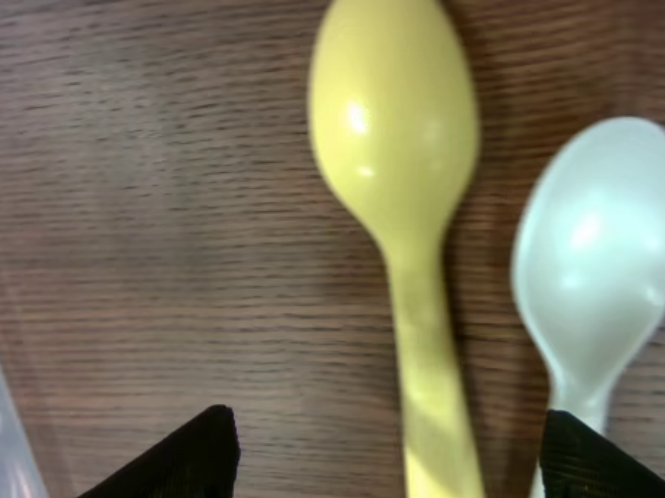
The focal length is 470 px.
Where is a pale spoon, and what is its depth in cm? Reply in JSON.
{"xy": [602, 231], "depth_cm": 9.4}
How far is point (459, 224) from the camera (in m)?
0.11
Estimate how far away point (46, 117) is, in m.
0.11
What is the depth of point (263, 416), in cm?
13.1
